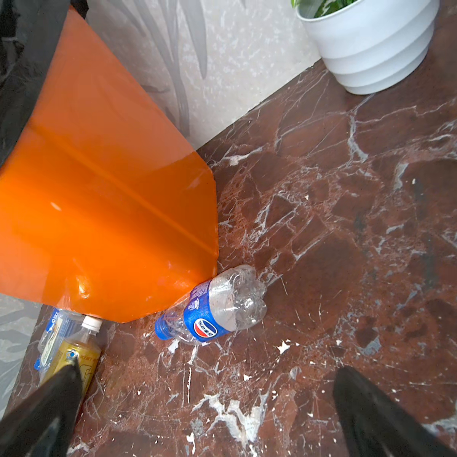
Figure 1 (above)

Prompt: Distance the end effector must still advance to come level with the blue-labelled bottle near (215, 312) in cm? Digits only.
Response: 14.5

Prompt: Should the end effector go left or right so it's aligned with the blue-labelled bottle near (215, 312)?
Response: right

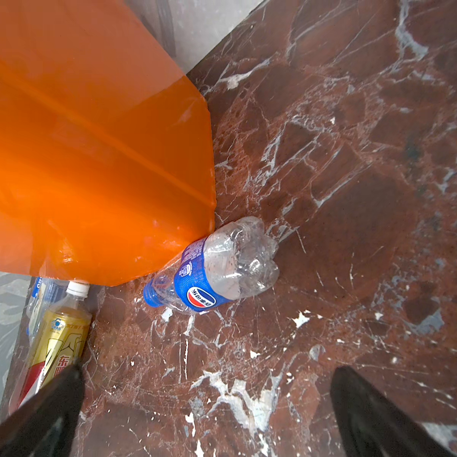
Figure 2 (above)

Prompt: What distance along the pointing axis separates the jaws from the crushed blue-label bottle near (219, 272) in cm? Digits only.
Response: 10.8

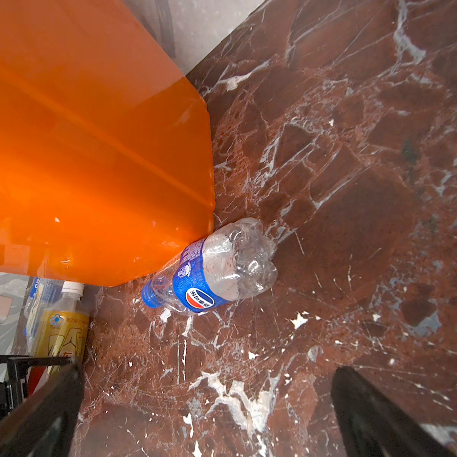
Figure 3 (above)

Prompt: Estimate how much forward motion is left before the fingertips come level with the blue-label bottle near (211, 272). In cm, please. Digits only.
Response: 11.2

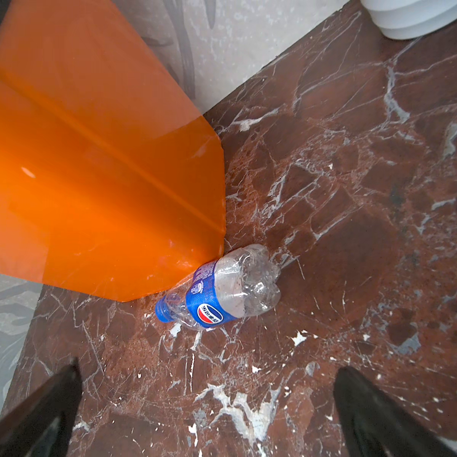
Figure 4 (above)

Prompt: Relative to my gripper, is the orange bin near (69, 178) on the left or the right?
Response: left

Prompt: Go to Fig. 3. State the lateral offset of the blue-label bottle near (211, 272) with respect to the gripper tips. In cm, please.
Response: right 0.9

